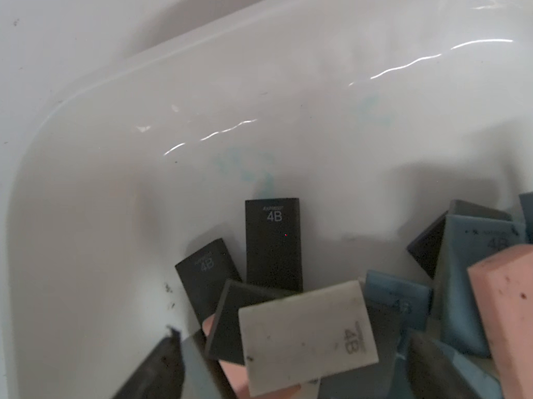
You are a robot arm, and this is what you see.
[request] I need to line up with the pink eraser seen at (514, 288). How far sideways?
A. 7.0 centimeters left B. 7.0 centimeters right
[reply] B
[request] How much approach distance remains between the fingertips and the pink eraser seen at (514, 288) in centimetres?
[reply] 1.7 centimeters.
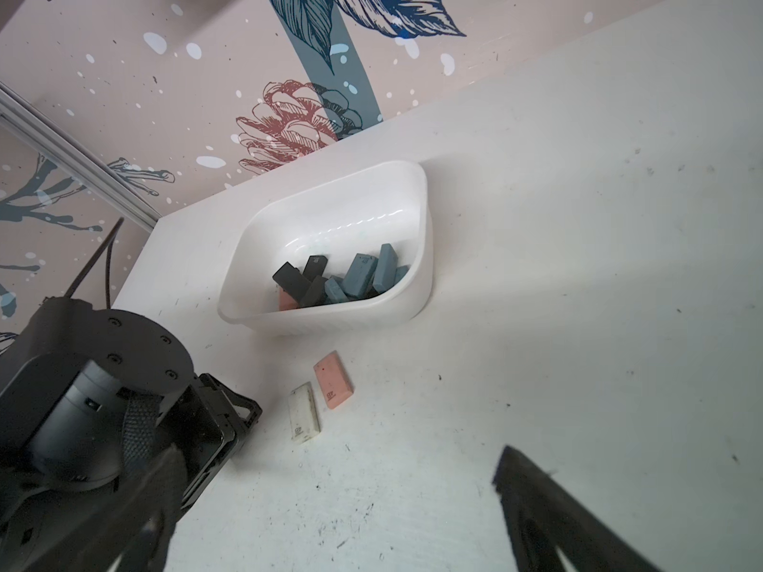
[request] I need to line up with the white storage box seen at (366, 209). How far sideways?
A. 3.1 centimeters left B. 3.1 centimeters right
[reply] B
[request] How much approach distance remains between the fingertips and the white storage box seen at (366, 209)?
A. 31.9 centimeters B. 18.0 centimeters C. 100.4 centimeters D. 56.6 centimeters
[reply] A
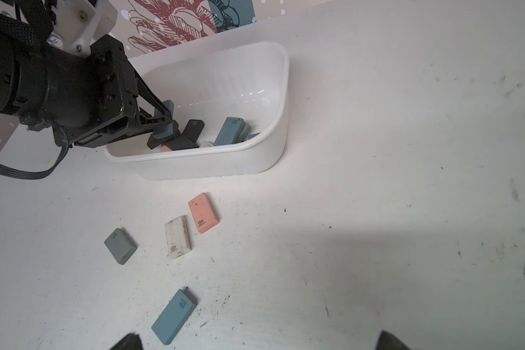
[request] I need to line up with the white eraser seen at (176, 226). How far sideways?
A. 10.1 centimeters right B. 10.1 centimeters left
[reply] B
[request] How much approach distance remains between the fingertips and the blue eraser seen at (168, 323)?
A. 10.6 centimeters B. 18.0 centimeters C. 6.3 centimeters D. 30.4 centimeters
[reply] A
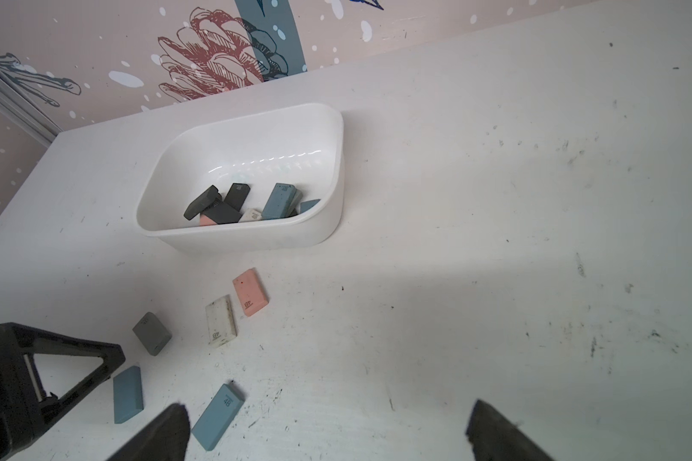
[request] I need to line up with the blue eraser seen at (224, 407). How far sideways?
A. 9.3 centimeters left B. 9.3 centimeters right
[reply] A
[request] How much approach distance remains between the fingertips and the dark grey eraser seen at (152, 334)?
A. 9.6 centimeters B. 18.1 centimeters
[reply] B
